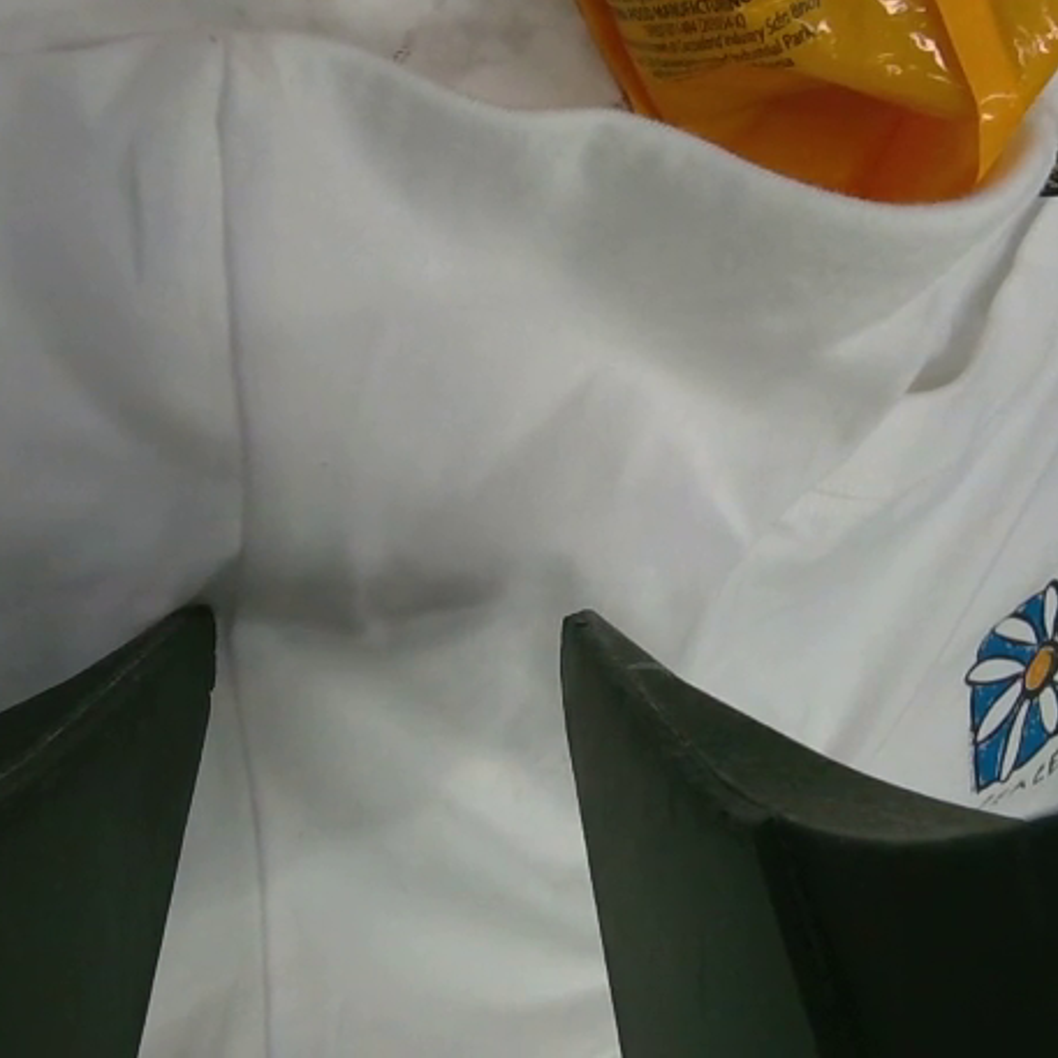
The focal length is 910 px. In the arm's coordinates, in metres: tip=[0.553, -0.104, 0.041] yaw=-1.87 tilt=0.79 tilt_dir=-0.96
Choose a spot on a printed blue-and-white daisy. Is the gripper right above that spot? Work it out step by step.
Printed blue-and-white daisy: pixel (1033, 670)
Going straight down, the gripper lands at: (352, 607)
Error right in the image ≈ 0.269 m
Error up in the image ≈ -0.082 m
Image right, in the arm's axes = (cos(yaw), sin(yaw)) = (cos(-1.87), sin(-1.87)) = (-0.295, -0.956)
Image up, in the arm's axes = (-sin(yaw), cos(yaw)) = (0.956, -0.295)
Move = error right · image right + error up · image up = 0.269 · (-0.295, -0.956) + (-0.082) · (0.956, -0.295) = (-0.158, -0.233) m
Goal = tip + move = (0.553, -0.104) + (-0.158, -0.233) = (0.395, -0.337) m
Distance to move = √((-0.158)² + (-0.233)²) = 0.282 m
Lined up (within 0.02 m)? 0.282 ≥ 0.02, so no
